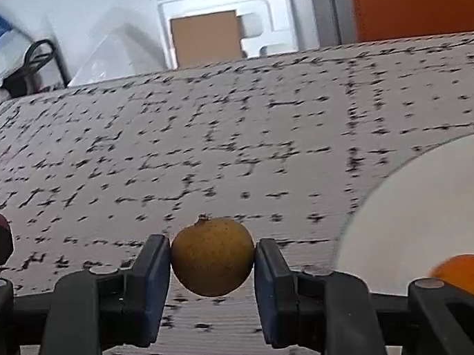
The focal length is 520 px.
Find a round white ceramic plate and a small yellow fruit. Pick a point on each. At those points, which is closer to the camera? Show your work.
Round white ceramic plate: pixel (437, 210), depth ≈ 23.9 cm
Small yellow fruit: pixel (214, 250), depth ≈ 12.9 cm
Depths: 12.9 < 23.9
Closer to the camera: small yellow fruit
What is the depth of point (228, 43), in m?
1.748
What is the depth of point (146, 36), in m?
1.880
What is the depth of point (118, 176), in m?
0.381
